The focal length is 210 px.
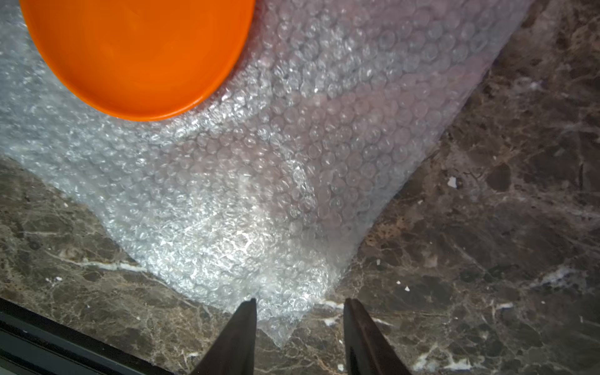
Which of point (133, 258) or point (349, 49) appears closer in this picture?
point (349, 49)

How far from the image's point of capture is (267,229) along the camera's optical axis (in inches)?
6.21

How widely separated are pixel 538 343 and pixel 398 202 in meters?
0.14

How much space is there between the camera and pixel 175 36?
14.0 centimetres

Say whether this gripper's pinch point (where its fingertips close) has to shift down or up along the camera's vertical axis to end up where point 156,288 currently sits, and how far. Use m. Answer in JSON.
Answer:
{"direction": "down", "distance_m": 0.024}

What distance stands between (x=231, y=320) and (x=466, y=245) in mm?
160

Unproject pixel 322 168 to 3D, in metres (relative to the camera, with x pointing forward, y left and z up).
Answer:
(0.147, -0.018, 0.016)

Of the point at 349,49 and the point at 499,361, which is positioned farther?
the point at 499,361

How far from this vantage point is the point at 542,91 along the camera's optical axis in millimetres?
131

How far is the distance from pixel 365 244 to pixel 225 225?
0.343ft

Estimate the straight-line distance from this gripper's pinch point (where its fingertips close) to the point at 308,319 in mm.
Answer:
83

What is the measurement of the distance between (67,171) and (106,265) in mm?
76

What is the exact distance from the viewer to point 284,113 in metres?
0.14

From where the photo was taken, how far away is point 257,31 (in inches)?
5.34

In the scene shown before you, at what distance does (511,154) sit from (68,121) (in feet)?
1.02

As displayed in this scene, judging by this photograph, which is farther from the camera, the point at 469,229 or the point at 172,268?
the point at 172,268

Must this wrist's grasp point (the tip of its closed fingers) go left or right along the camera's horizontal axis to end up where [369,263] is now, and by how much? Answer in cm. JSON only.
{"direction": "right", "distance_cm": 5.3}

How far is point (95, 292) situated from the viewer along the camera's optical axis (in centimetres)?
18.0

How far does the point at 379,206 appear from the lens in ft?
0.49

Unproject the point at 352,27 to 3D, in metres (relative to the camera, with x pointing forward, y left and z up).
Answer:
(0.131, -0.035, 0.096)

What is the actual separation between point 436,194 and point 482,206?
0.105ft

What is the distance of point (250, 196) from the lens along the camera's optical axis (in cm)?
15.5

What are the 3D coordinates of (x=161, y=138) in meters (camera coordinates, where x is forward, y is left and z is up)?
(0.152, 0.098, 0.037)

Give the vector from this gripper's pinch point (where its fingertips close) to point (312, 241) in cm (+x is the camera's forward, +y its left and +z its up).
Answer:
(6.1, -1.1, 1.7)

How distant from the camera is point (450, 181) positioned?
14.3cm
